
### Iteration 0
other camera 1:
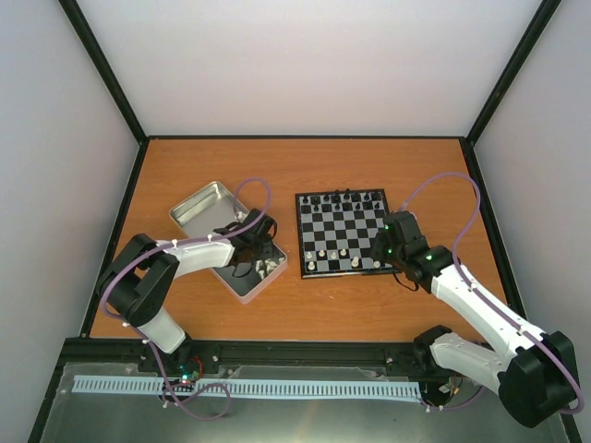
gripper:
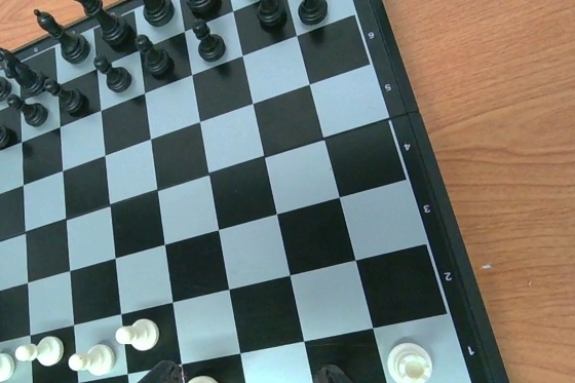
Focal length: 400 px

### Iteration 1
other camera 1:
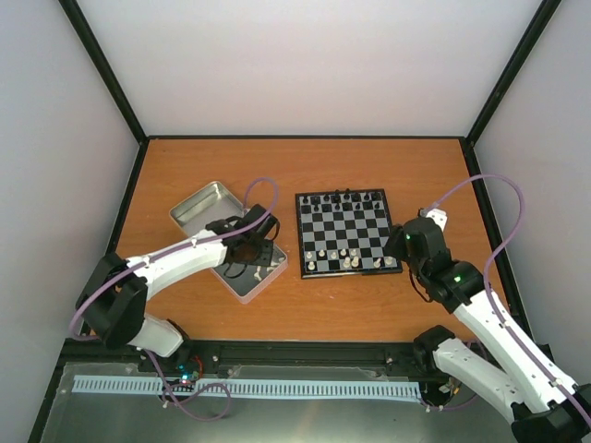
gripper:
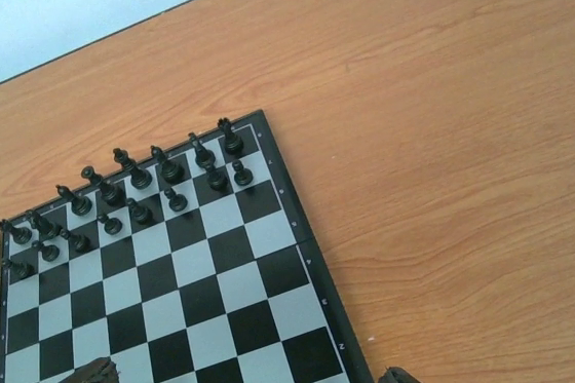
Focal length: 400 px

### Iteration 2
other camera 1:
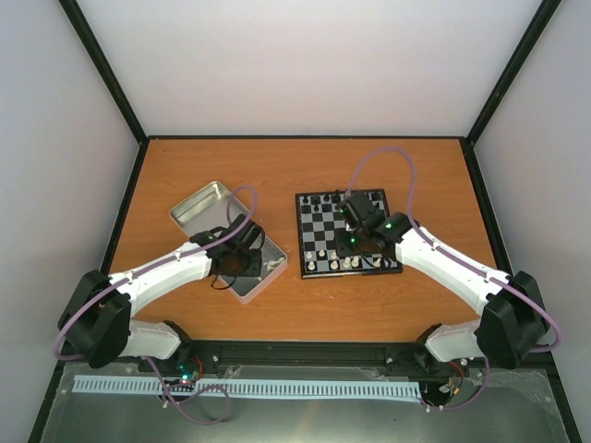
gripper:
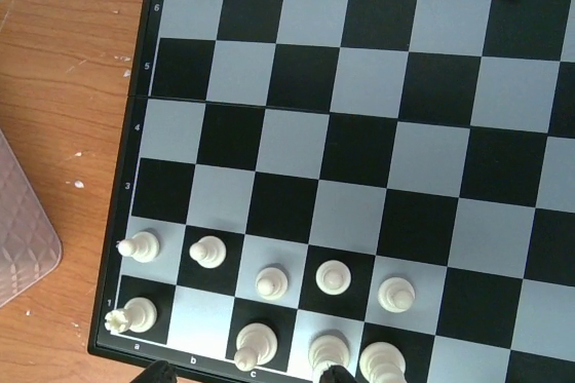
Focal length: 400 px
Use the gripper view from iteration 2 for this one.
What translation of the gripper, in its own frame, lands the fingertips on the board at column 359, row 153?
Travel 0.051 metres right, 0.023 metres up and 0.119 metres forward.
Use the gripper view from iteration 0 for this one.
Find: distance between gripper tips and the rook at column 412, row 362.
roughly 0.081 metres
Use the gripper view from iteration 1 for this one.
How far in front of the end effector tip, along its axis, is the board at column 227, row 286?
Something like 0.178 metres.
